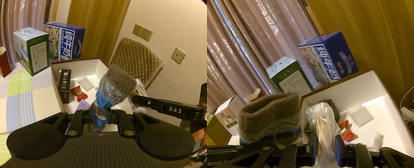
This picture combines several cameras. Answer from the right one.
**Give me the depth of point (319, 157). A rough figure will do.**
roughly 12 centimeters

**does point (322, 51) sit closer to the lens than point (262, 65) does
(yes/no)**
yes

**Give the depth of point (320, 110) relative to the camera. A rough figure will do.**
roughly 15 centimeters

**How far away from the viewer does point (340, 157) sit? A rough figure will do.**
roughly 9 centimeters

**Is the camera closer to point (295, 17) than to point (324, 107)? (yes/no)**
no

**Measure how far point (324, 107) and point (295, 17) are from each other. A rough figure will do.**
roughly 142 centimeters

